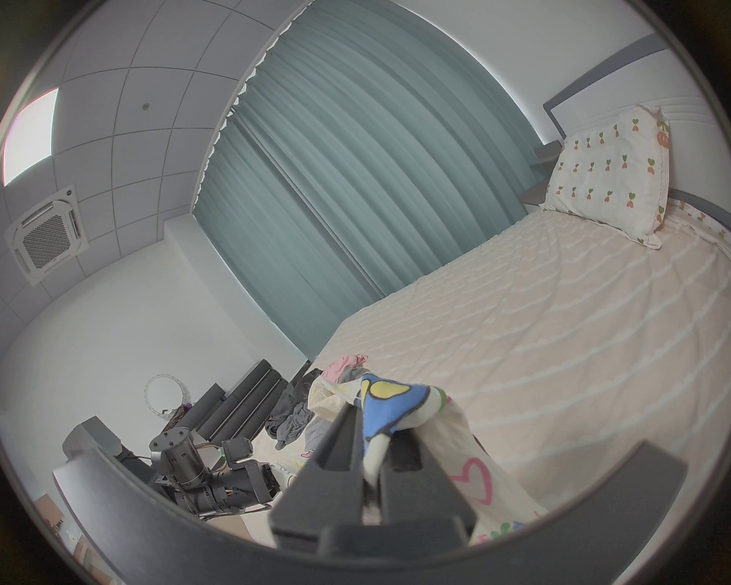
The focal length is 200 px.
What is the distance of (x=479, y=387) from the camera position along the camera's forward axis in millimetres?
366

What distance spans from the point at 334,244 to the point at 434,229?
33.59 inches

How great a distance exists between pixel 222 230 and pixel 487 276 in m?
2.833

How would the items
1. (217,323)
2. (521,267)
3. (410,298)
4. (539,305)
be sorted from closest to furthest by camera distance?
(539,305) < (521,267) < (410,298) < (217,323)

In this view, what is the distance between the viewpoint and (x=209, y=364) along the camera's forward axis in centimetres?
202.9

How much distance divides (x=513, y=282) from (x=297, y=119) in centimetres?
187.9

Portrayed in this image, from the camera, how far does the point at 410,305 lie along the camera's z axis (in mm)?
1020

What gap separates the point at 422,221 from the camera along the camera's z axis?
1371 mm

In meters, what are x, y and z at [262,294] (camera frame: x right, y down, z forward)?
(-1.346, 0.022, 2.406)

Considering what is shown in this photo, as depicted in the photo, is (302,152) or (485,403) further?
(302,152)

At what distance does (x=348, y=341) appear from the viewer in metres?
1.194

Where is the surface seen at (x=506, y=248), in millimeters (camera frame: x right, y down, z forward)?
(630, -196, 751)

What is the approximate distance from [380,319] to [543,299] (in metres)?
0.840

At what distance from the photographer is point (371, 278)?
173.8 cm

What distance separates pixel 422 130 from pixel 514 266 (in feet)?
3.612

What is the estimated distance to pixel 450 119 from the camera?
38.16 inches

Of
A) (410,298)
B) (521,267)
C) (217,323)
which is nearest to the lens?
(521,267)

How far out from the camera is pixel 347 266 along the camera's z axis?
5.817ft

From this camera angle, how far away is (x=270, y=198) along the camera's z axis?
5.567ft

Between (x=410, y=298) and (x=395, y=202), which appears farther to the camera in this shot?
(x=395, y=202)

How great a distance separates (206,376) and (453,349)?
2.781 meters

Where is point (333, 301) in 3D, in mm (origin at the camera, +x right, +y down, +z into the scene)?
(-330, 89, 2050)
